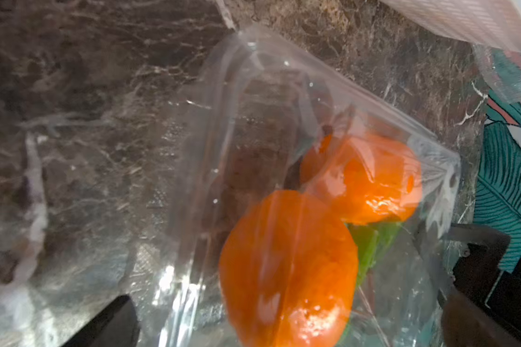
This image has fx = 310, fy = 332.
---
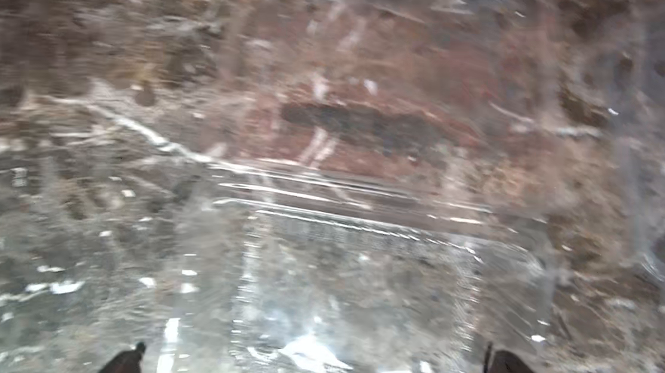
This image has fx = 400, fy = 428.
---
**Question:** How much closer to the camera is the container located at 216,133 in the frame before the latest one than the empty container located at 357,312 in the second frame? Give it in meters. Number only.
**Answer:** 0.096

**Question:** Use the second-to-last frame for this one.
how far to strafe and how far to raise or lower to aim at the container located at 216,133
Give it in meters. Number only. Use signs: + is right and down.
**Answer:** [-0.032, -0.023]

